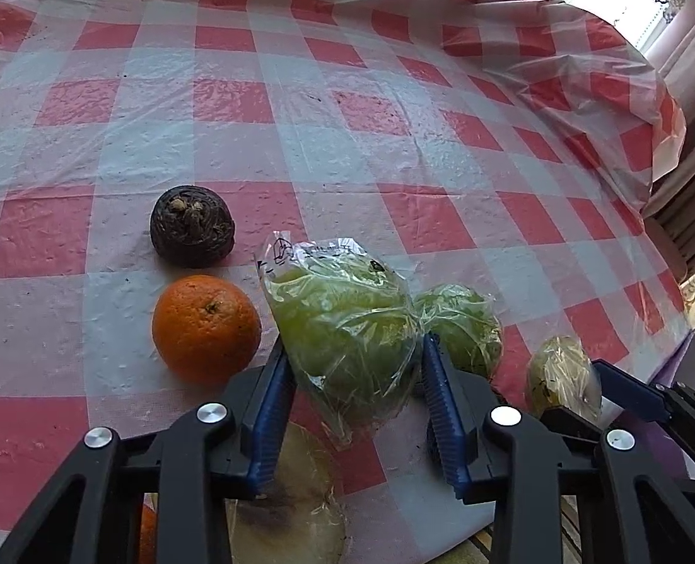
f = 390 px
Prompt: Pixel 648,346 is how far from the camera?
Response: approx. 263 mm

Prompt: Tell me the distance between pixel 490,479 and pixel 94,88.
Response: approx. 303 mm

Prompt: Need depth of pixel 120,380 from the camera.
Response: approx. 132 mm

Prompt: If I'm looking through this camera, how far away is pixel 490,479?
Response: approx. 65 mm

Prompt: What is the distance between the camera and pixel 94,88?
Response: approx. 206 mm

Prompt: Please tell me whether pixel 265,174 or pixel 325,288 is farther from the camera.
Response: pixel 265,174

